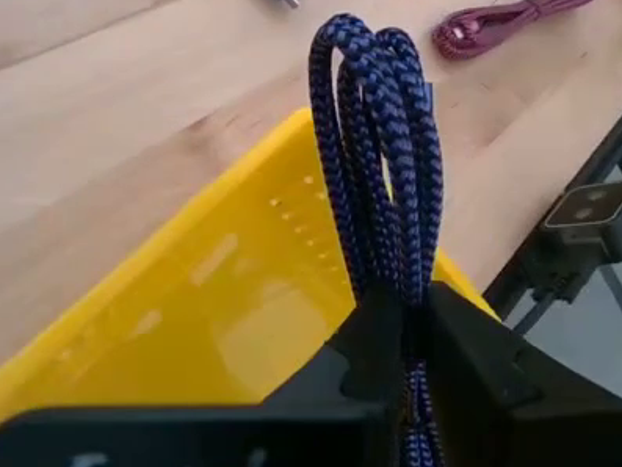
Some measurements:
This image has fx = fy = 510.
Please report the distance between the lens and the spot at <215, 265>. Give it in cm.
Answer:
20.2 cm.
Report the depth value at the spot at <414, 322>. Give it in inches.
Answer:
3.8 in.
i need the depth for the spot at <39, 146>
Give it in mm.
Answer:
185 mm.
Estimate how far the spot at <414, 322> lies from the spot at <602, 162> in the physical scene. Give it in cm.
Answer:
31.4 cm.
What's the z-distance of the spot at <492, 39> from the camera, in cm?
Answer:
28.3 cm.
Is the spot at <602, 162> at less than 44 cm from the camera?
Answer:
Yes.
